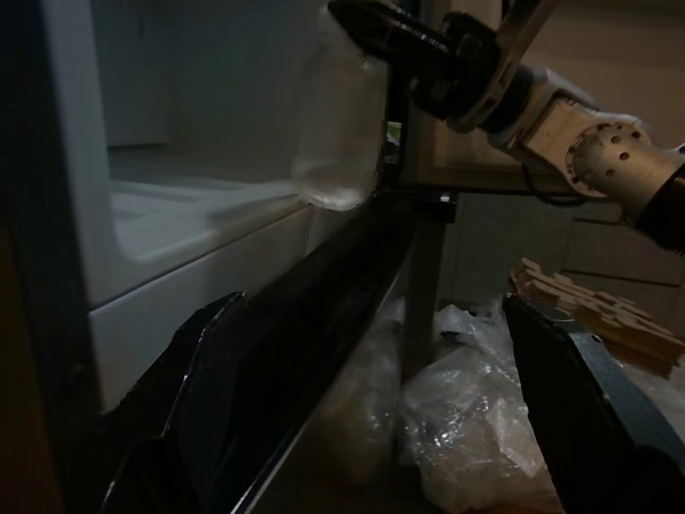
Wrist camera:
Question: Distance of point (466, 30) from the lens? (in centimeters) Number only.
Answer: 26.3

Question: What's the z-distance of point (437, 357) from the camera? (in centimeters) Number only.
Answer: 95.6

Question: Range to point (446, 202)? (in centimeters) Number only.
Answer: 80.3

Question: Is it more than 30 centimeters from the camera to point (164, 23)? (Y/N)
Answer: Y.

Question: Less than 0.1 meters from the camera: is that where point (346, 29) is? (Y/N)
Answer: N.

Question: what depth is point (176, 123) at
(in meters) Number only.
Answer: 0.582

